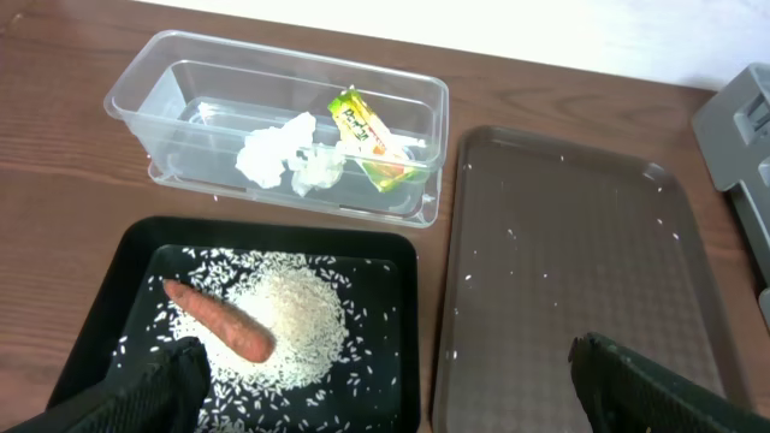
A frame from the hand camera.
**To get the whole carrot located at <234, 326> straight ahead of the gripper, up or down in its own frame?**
down

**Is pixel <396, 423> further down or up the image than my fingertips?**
down

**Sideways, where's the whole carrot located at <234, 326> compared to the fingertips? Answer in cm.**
left 13.2

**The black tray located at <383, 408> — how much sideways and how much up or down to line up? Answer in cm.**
left 0.3, then down 22.5

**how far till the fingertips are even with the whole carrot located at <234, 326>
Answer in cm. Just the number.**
18.8

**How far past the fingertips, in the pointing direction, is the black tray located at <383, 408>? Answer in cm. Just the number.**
15.9

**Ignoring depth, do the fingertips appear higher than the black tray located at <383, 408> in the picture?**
yes

